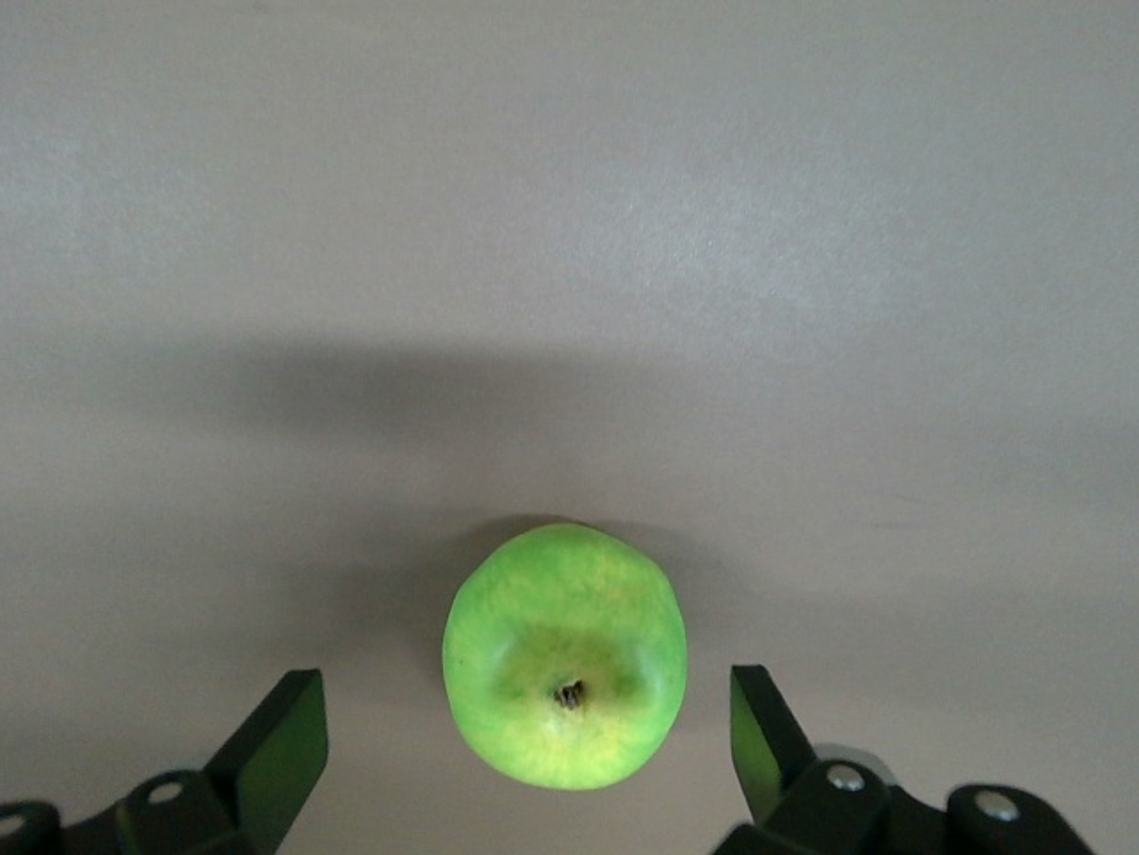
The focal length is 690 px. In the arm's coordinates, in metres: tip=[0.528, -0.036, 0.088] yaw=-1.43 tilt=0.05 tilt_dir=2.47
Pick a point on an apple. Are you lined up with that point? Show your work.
Apple: pixel (565, 656)
Spot straight below the gripper: (537, 630)
Gap right in the picture ~ 0.008 m
Gap up in the picture ~ -0.006 m
Picture right, in the arm's axes = (cos(yaw), sin(yaw)) = (cos(-1.43), sin(-1.43)) = (0.140, -0.990)
Picture up, in the arm's axes = (-sin(yaw), cos(yaw)) = (0.990, 0.140)
Move = gap right * picture right + gap up * picture up = 0.008 * (0.140, -0.990) + (-0.006) * (0.990, 0.140) = (-0.005, -0.009) m
Goal = tip + move = (0.528, -0.036) + (-0.005, -0.009) = (0.523, -0.045) m
Length of the move = sqrt((-0.005)**2 + (-0.009)**2) = 0.010 m
Lined up (within 0.02 m)? 0.010 < 0.02, so yes
